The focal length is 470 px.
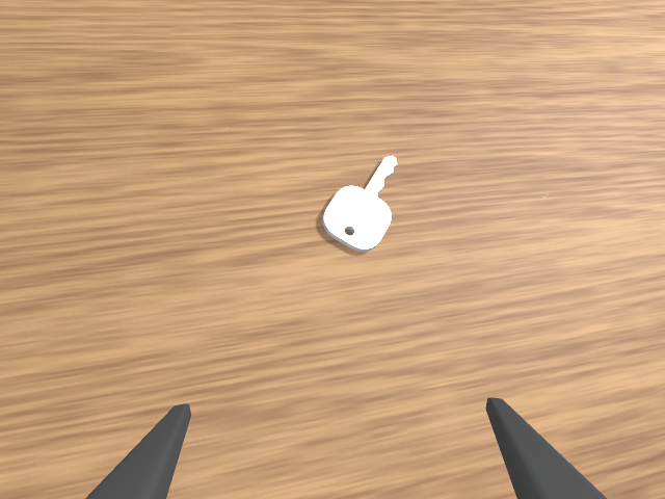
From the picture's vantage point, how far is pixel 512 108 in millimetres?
237

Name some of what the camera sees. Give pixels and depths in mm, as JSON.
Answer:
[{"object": "key", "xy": [361, 211], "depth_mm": 194}]

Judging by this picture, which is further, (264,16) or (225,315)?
(264,16)

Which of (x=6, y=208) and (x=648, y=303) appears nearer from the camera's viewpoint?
(x=6, y=208)

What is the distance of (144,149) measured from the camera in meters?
0.190

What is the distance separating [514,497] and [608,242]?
0.395 ft

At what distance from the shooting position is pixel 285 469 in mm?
155

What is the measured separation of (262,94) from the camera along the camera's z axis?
0.692 ft

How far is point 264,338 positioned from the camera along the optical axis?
0.559 ft

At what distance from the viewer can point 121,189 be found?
181 mm

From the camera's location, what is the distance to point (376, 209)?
0.196 meters

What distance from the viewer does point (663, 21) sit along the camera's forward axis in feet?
0.947

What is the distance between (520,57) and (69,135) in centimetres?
22.1

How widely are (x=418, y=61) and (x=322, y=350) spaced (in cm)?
15.3

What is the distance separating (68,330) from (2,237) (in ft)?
0.138

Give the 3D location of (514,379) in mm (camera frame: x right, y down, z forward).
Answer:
(70, 50, 182)

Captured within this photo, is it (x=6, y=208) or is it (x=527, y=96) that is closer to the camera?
(x=6, y=208)

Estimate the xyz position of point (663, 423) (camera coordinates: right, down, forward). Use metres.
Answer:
(0.131, 0.069, 0.187)
